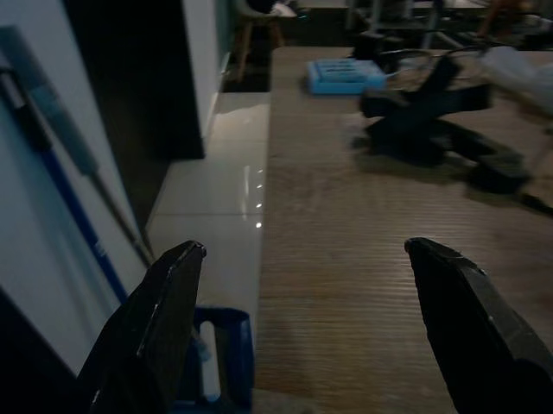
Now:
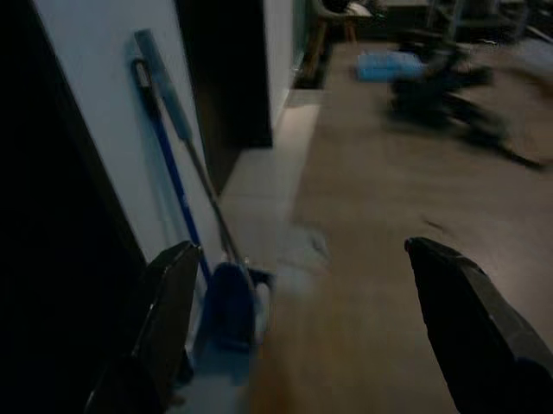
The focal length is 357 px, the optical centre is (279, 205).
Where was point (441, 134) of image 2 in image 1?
[442, 176]
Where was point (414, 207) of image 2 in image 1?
hidden
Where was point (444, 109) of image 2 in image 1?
[441, 139]
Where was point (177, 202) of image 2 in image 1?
[87, 249]
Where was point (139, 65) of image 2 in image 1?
[5, 76]
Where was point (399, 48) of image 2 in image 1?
[352, 55]
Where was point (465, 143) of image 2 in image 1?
[477, 189]
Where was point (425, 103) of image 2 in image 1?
[414, 132]
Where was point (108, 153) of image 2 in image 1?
out of view
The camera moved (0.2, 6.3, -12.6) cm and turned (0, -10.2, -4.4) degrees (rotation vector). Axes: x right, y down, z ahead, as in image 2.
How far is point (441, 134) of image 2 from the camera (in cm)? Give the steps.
Same point in image 1: (442, 176)
Lens distortion: small
Corrected for the turn = (442, 176) rotated by (0, 10.2, 4.4) degrees = (529, 189)
Parallax in x = 529 − 441 = 88 px
Pixels from centre = 529 − 279 = 250 px
Depth = (focal length × move right − pixels from centre × move ahead) / parallax = (357 × 0.2 − 250 × (-12.6)) / 88 = (71.4 − (-3150)) / 88 = 3221.4 / 88 = 36.6 cm
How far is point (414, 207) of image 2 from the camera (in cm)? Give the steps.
Same point in image 1: hidden, so can't triangulate
Estimated depth ≈ 27.4 cm
